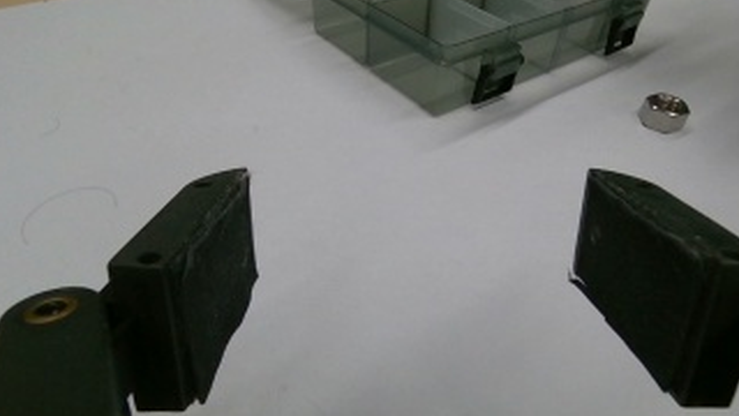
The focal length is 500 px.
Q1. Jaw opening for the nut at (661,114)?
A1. 2.3 centimeters

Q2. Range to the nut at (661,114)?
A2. 27.2 centimeters

